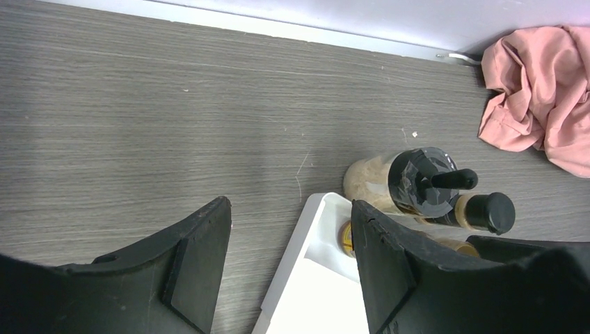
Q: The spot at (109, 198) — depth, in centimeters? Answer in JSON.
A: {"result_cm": 27.2}
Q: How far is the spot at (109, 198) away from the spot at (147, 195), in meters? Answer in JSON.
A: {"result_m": 0.031}
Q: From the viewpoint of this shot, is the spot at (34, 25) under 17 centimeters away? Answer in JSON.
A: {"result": false}
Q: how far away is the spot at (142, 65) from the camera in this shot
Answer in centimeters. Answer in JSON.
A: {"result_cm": 29.1}
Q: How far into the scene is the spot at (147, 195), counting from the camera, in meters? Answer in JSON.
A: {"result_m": 0.282}
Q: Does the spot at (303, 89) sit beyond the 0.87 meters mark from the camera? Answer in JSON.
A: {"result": false}
